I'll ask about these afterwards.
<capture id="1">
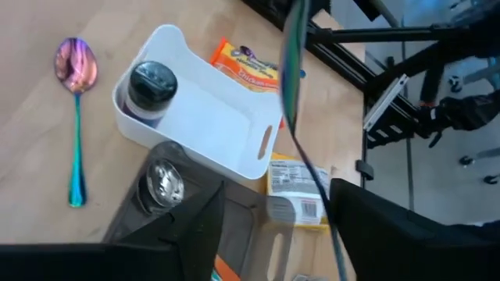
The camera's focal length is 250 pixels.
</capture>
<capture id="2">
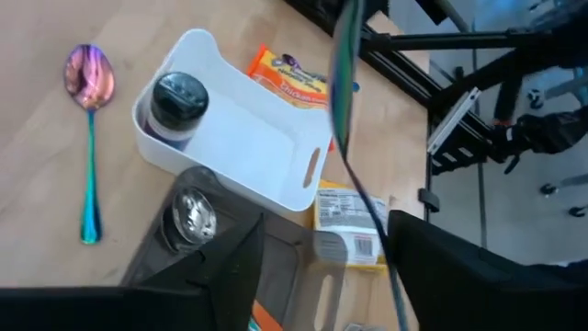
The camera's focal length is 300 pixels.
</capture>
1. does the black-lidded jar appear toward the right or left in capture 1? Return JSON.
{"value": "left"}
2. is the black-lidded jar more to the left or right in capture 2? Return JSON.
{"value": "left"}
